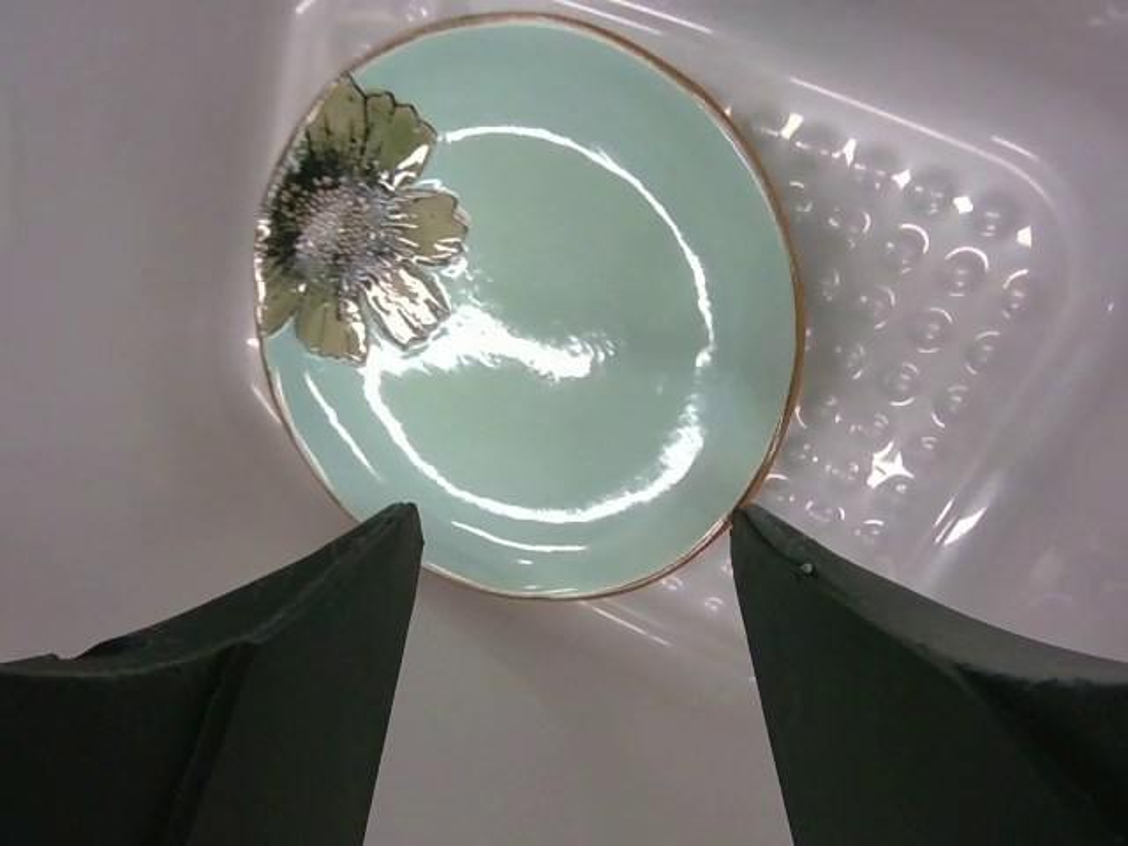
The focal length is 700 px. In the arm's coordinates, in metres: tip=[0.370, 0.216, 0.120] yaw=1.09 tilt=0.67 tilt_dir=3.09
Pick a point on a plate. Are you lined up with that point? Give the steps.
Plate: at (526, 286)
Spot straight below the gripper: (664, 412)
Offset right in the picture ≈ -0.049 m
Offset up in the picture ≈ 0.041 m
Picture right, in the arm's axes = (cos(yaw), sin(yaw)) = (cos(1.09), sin(1.09)) = (0.462, 0.887)
Picture up, in the arm's axes = (-sin(yaw), cos(yaw)) = (-0.887, 0.462)
Move = offset right × picture right + offset up × picture up = -0.049 × (0.462, 0.887) + 0.041 × (-0.887, 0.462) = (-0.059, -0.025) m
New position = tip + move = (0.370, 0.216) + (-0.059, -0.025) = (0.311, 0.191) m
Length of the move = √((-0.059)² + (-0.025)²) = 0.064 m
Lined up (within 0.02 m)? 0.064 ≥ 0.02, so no
